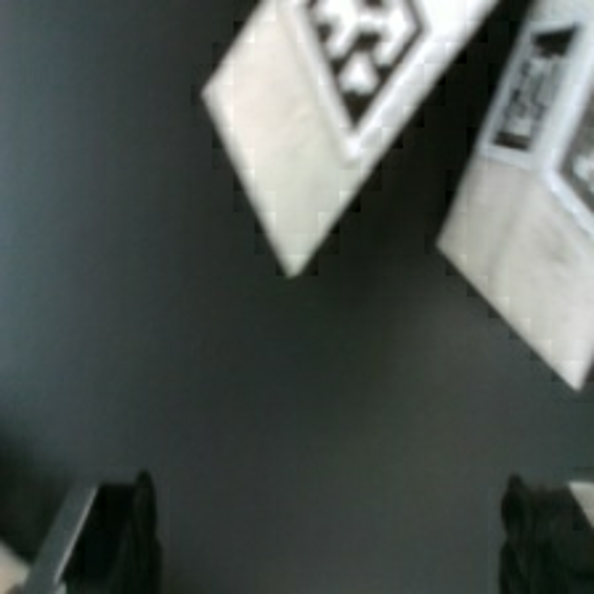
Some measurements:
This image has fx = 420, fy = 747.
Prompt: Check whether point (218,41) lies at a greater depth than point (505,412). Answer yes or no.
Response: no

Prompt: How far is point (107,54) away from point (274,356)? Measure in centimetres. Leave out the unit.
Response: 6.6

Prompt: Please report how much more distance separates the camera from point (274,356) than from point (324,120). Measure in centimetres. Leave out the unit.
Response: 3.6

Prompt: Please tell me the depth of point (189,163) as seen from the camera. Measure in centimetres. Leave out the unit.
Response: 11.9

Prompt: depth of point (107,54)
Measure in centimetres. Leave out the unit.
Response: 11.4

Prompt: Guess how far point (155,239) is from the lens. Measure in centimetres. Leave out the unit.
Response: 12.1

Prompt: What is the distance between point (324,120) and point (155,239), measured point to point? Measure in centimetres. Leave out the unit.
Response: 5.7

